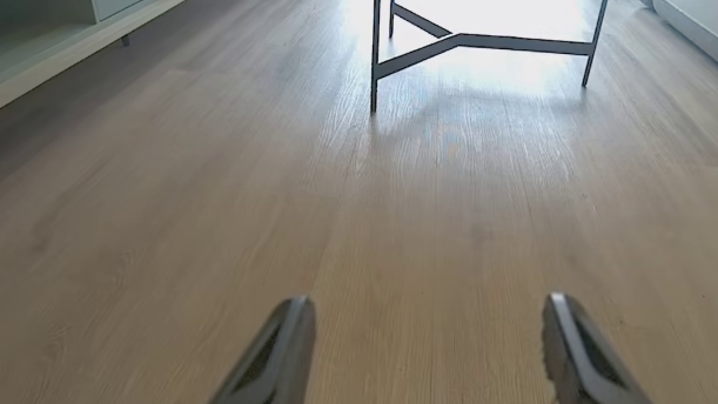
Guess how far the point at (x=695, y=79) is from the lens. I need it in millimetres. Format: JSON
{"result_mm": 1758}

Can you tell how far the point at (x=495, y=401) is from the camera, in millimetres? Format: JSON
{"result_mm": 695}

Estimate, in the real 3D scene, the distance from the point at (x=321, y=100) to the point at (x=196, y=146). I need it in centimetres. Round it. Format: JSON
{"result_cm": 37}

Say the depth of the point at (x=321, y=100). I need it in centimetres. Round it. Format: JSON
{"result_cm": 153}

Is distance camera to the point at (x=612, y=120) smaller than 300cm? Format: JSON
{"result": true}

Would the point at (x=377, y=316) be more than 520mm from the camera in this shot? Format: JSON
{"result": true}

